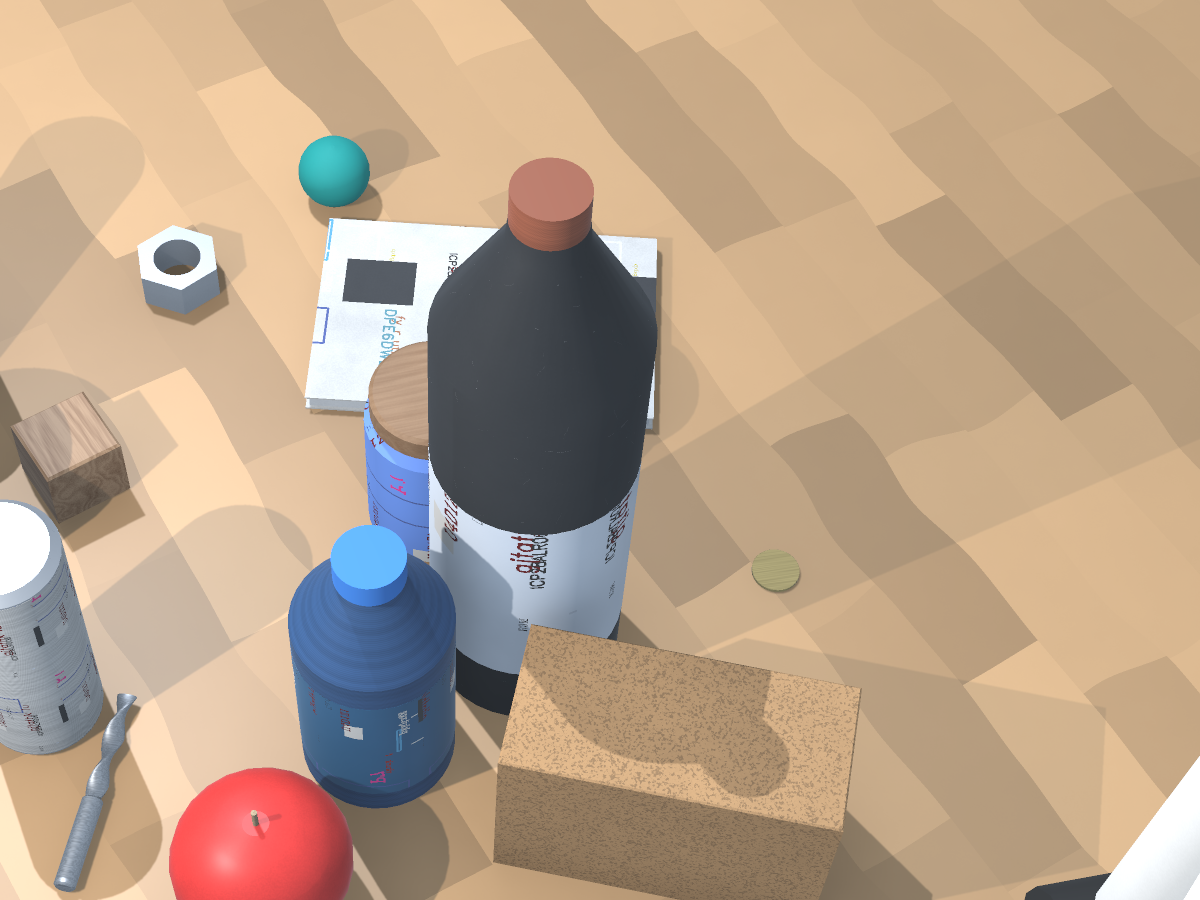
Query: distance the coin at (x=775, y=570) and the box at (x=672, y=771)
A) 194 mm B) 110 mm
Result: A
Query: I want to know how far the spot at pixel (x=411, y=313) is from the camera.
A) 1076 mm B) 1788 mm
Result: A
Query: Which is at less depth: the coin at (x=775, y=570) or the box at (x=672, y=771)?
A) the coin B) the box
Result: B
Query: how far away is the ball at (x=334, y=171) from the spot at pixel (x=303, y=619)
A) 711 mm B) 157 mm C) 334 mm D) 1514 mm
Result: C
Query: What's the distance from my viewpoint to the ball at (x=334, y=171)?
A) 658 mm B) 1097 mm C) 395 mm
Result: B
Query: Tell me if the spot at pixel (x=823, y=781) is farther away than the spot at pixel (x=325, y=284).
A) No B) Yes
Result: A
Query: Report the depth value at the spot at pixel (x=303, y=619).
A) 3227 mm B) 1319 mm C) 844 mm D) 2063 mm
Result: C
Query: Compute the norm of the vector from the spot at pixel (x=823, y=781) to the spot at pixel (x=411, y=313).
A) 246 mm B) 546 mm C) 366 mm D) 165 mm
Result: C
